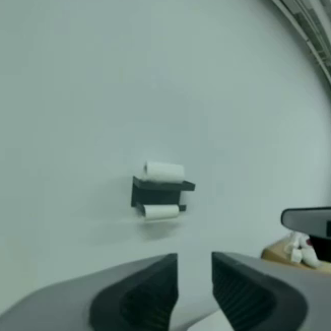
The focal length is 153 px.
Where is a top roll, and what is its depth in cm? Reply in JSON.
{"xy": [162, 170], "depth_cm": 38.4}
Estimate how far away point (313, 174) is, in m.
1.330
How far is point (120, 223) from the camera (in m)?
0.431
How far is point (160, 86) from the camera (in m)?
0.432
